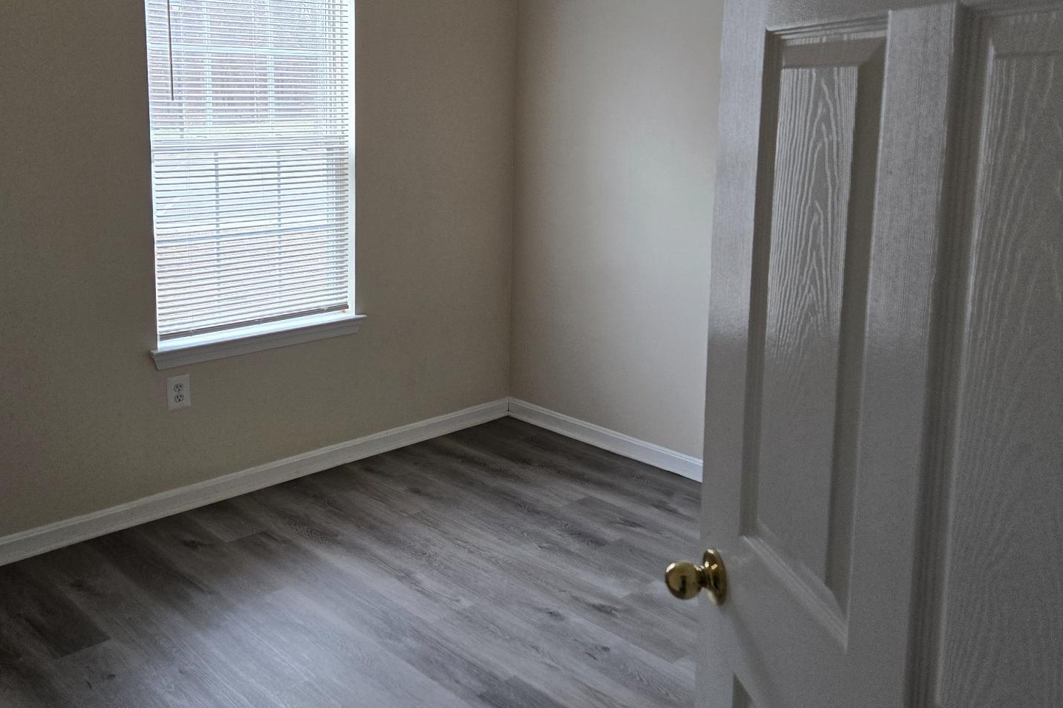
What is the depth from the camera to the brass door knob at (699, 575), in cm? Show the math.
Opposite edges: (664, 576), (726, 575)
Actual span parallel to the image plane ≈ 7.9 cm
Span in pixels = √((726 − 664)² + (576 − 575)²) = 62 px
Focal length ≈ 1010 px
Distance = focal length × actual span / span in pixels = 1010 × 7.9 / 62 = 128.7 cm
